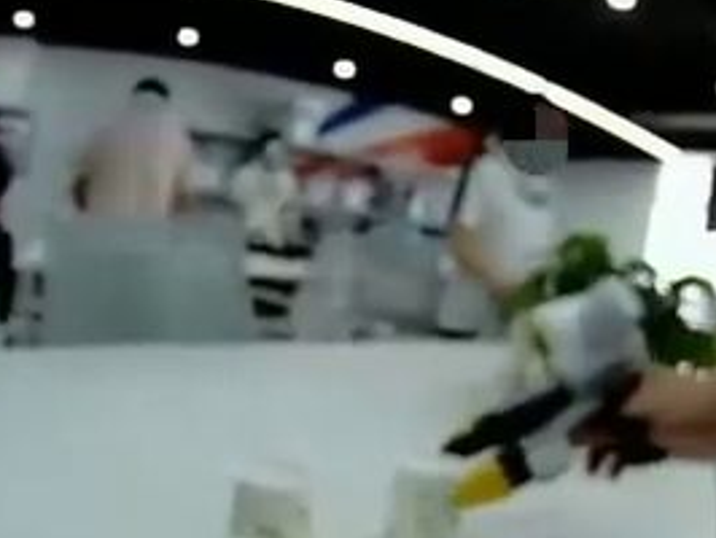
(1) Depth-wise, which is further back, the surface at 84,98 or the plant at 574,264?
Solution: surface at 84,98
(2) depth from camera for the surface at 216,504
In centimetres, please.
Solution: 47.6
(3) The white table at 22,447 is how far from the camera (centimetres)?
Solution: 53.5
